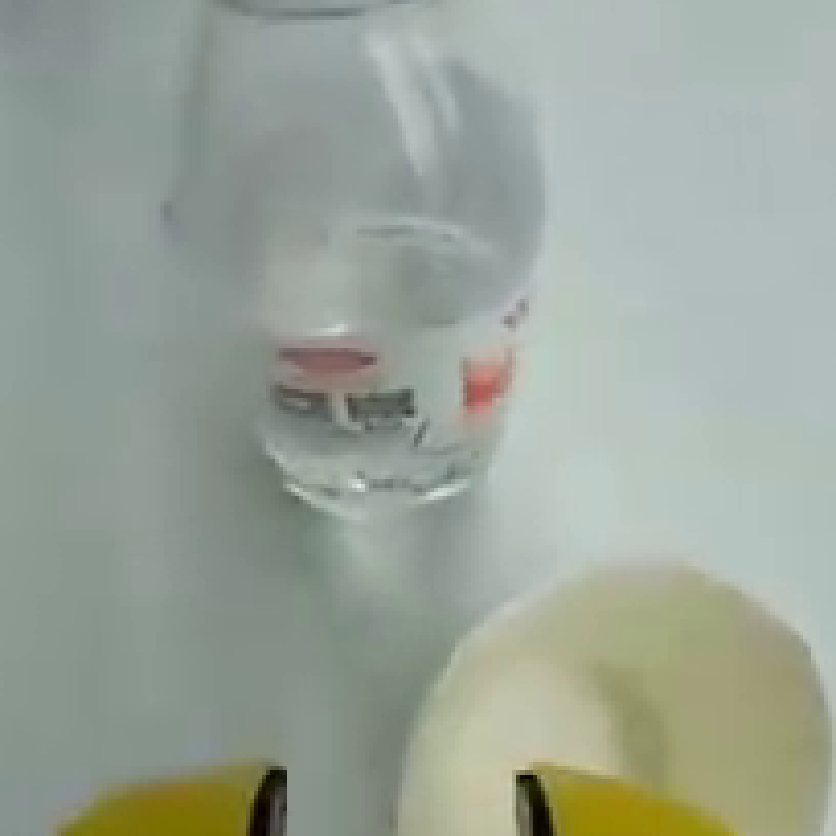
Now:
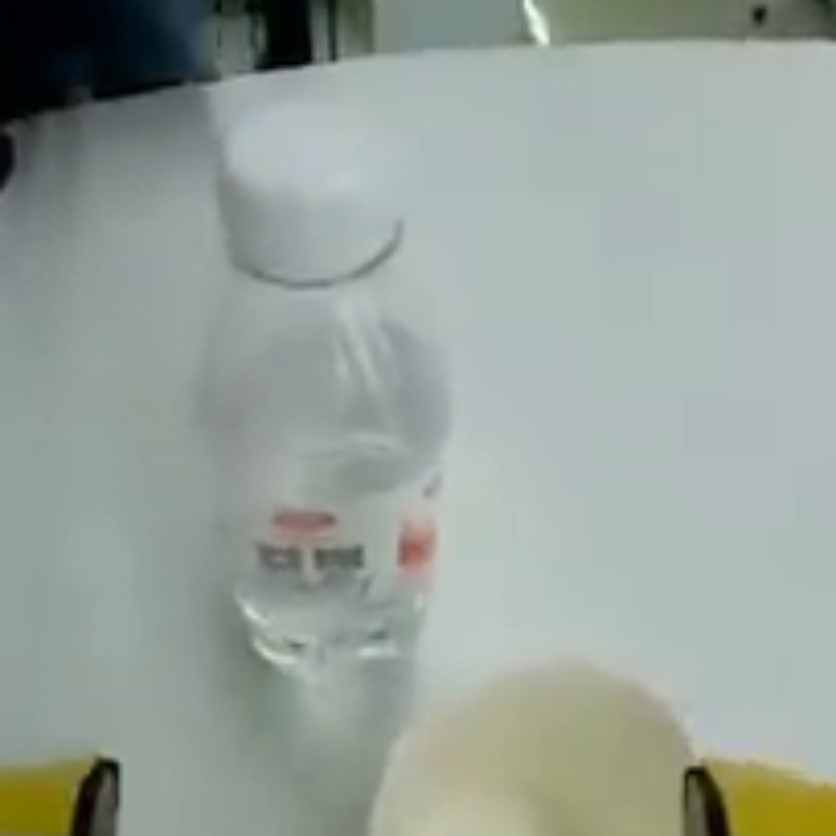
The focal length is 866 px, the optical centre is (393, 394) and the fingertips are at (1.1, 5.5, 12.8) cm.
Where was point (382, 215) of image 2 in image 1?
out of view
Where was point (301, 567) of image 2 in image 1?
[331, 416]
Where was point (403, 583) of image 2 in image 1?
[470, 425]
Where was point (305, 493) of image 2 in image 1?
[345, 298]
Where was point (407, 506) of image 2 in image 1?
[476, 342]
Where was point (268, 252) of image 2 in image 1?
out of view
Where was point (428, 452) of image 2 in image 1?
[512, 260]
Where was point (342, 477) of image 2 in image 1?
[398, 273]
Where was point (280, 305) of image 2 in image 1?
[299, 41]
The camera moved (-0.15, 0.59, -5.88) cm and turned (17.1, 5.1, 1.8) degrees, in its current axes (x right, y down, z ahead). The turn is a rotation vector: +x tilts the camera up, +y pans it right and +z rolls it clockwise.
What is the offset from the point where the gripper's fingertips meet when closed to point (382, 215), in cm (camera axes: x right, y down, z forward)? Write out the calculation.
In image 1: out of view, so can't triangulate
Depth by eye: about 14.6 cm
Right of the camera = (x - centre x) * depth / focal length = (382 - 393) * 14.6 / 866 = -0.2 cm
Down from the camera = (y - centre y) * depth / focal length = (215 - 394) * 14.6 / 866 = -3.0 cm
From the fingertips = (right, down, depth) - fingertips = (-0.2, -3.0, 14.6) - (1.1, 5.5, 12.8) = (-1.3, -8.5, 1.8) cm
Between the fingers? no
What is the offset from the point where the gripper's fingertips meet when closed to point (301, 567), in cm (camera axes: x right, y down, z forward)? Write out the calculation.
In image 1: (331, 416)
Lens distortion: small
Corrected for the turn = (331, 416) rotated by (-17.1, -5.1, -1.8) degrees = (252, 690)
Shift in y = 690 - 567 = 123 px
Pixels from centre = 690 - 394 = 296 px
Depth = (focal length * move down - pixels from centre * move ahead) / shift = (866 * 0.59 - 296 * (-5.88)) / 123 = (510.94 - (-1740.48)) / 123 = 2251.42 / 123 = 18.3 cm
Right of the camera = (x - centre x) * depth / focal length = (301 - 393) * 18.3 / 866 = -1.9 cm
Down from the camera = (y - centre y) * depth / focal length = (567 - 394) * 18.3 / 866 = 3.7 cm
From the fingertips = (right, down, depth) - fingertips = (-1.9, 3.7, 18.3) - (1.1, 5.5, 12.8) = (-3.0, -1.8, 5.5) cm
Between the fingers? no
